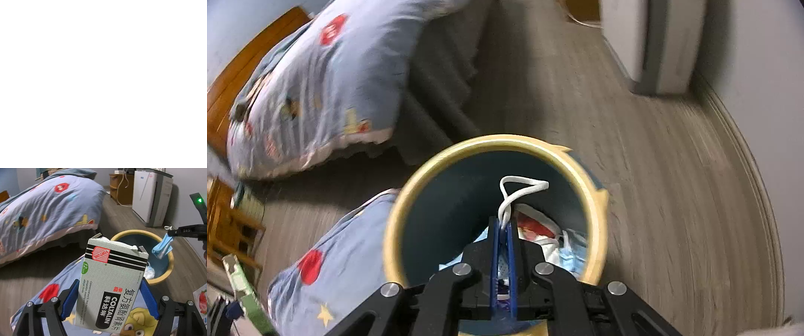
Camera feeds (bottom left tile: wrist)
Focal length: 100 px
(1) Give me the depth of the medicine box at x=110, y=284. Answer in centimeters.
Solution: Its depth is about 9.8 centimeters.
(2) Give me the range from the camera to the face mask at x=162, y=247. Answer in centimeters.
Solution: Roughly 23.3 centimeters.
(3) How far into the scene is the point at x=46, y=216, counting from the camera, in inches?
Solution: The point at x=46, y=216 sits about 15.0 inches away.
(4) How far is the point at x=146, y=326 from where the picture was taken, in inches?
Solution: It's roughly 7.2 inches from the lens.
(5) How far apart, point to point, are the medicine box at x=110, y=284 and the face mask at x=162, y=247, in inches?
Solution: Around 8.5 inches, point to point.
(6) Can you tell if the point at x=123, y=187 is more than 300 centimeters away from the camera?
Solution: no
